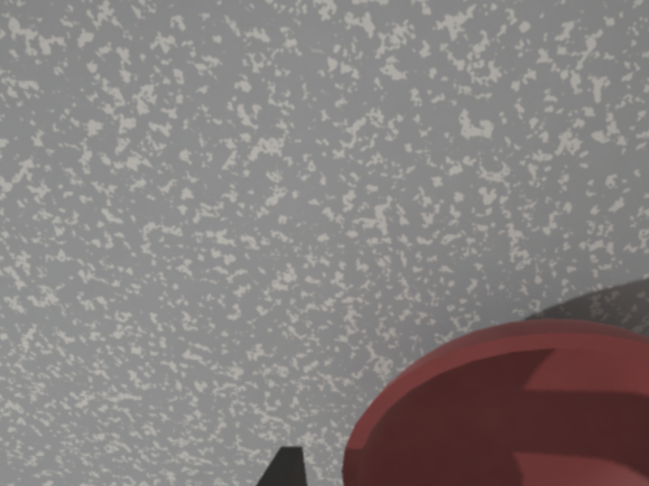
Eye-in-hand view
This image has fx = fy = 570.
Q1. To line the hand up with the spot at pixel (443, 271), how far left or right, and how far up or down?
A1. 0.7 cm left / 3.5 cm up

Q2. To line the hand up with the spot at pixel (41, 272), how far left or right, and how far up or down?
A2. 8.9 cm left / 3.1 cm up

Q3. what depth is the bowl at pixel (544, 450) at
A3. 12.6 cm

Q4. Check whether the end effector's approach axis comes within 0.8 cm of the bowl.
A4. No

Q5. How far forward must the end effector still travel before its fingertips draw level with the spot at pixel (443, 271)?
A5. 1.6 cm

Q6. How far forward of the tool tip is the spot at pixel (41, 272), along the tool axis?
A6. 2.2 cm

